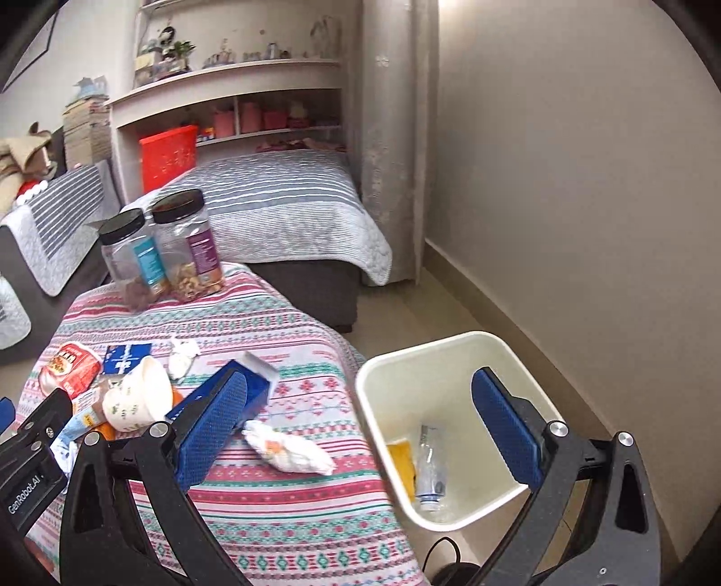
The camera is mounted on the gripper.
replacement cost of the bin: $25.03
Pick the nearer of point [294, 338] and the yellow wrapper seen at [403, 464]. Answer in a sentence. Point [294, 338] is nearer the lens.
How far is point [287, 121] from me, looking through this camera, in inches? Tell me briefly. Roughly 41.9 in from the viewpoint.
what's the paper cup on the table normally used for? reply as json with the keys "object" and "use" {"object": "paper cup", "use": "holding drinks"}
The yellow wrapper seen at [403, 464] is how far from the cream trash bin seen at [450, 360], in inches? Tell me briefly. approx 8.9 in
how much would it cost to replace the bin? $25.03
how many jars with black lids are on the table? two jars
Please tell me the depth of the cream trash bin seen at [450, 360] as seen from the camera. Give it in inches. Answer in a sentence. The depth is 15.0 in.
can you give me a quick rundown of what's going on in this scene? a pair of robot gripper fingers with blue pads is in front of a table with a colourful patterned cloth, littered with a can, a paper cup, crumpled tissue and some packaging. a cream bin on the floor beside it already has a clear plastic bottle and something yellow inside. behind that there's a bed with a striped cover and some shelves.
